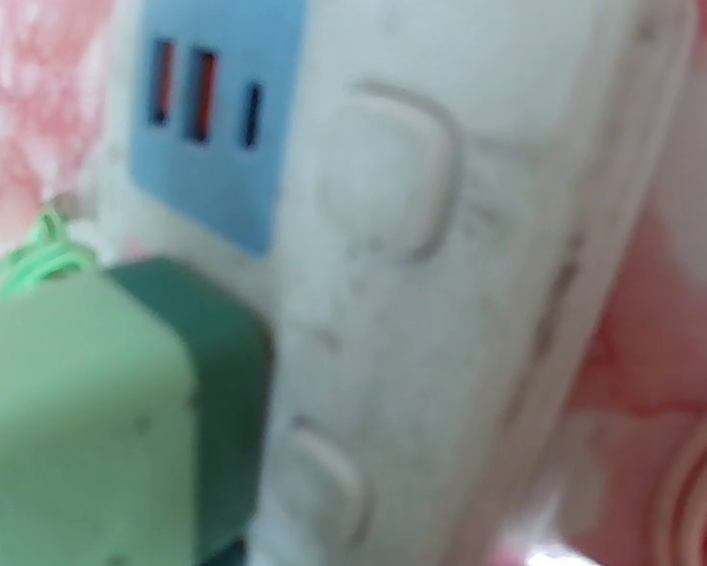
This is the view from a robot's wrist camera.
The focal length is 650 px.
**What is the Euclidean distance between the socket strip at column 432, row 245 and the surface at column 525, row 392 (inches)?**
0.8 in

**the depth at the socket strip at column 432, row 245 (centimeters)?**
6.1 cm

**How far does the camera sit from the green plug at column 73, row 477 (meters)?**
0.063 m

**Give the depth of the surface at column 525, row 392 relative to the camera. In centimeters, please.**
6.7 cm

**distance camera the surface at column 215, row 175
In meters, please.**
0.079 m

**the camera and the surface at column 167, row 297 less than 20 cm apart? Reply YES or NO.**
YES

